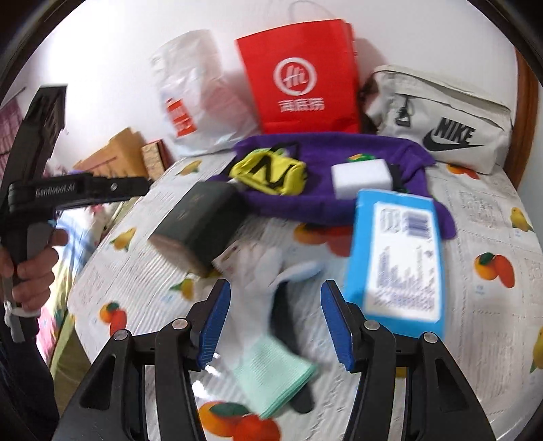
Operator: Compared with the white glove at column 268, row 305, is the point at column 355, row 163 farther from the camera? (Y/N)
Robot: Y
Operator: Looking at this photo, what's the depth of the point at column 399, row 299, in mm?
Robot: 128 mm
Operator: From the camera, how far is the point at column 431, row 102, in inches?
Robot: 9.7 in
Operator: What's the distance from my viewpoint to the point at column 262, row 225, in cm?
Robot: 29.2 cm
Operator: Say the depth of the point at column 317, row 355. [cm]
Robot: 16.5 cm
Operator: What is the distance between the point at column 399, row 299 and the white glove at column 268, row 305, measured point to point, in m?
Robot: 0.122 m
